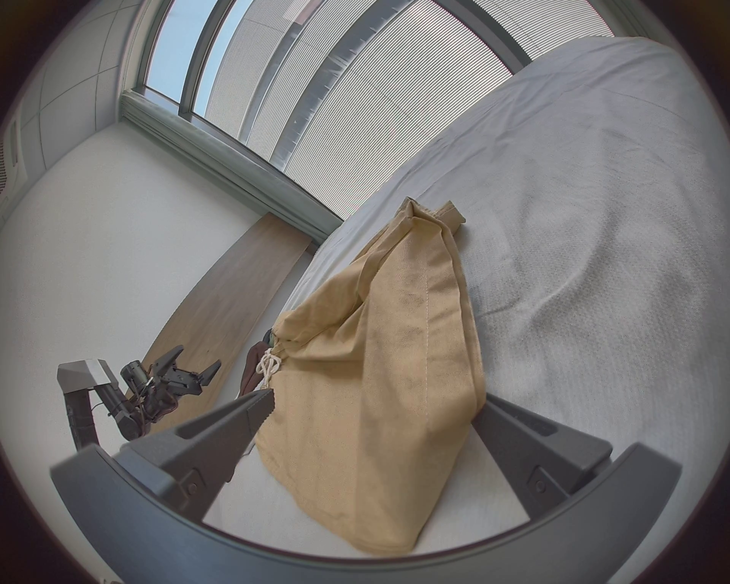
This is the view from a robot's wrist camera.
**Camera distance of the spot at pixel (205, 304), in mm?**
834 mm, roughly.

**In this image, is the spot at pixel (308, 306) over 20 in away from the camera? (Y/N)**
N

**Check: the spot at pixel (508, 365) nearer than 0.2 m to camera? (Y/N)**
Y

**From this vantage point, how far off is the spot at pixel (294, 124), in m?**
Roughly 0.907 m from the viewpoint.

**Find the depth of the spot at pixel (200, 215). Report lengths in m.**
Looks like 1.030 m.

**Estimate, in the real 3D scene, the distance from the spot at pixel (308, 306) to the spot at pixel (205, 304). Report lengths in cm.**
Around 91.6 cm.

